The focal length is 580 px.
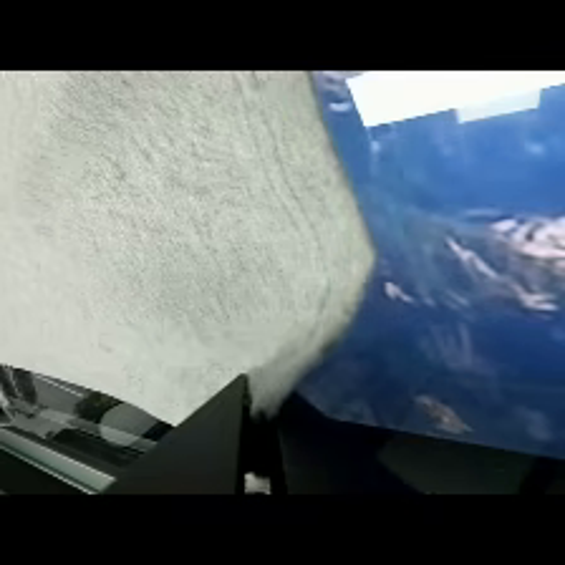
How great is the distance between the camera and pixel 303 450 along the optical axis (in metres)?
0.139

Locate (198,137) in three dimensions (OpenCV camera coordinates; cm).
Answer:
(-1.3, -4.8, 15.6)

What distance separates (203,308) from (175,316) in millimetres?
16

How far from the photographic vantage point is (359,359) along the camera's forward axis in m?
0.165

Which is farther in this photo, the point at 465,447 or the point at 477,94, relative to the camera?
the point at 465,447

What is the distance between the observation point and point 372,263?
144 millimetres

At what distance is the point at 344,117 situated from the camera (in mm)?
129

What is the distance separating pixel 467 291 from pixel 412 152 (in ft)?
0.112

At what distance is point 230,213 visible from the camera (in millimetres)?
163

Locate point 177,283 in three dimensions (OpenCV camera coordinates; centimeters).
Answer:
(-2.3, -1.0, 19.5)

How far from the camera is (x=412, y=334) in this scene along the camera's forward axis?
0.487ft

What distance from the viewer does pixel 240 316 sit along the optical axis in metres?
0.184

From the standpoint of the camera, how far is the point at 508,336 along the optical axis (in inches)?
5.20

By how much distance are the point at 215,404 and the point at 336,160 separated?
76 mm

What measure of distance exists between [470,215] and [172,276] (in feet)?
0.336

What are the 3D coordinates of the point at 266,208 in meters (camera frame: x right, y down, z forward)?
(0.006, -0.028, 0.154)

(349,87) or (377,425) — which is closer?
(349,87)

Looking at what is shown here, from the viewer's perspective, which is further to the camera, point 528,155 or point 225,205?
point 225,205

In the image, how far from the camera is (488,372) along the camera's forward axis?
5.55 inches

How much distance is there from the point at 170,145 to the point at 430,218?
76 millimetres
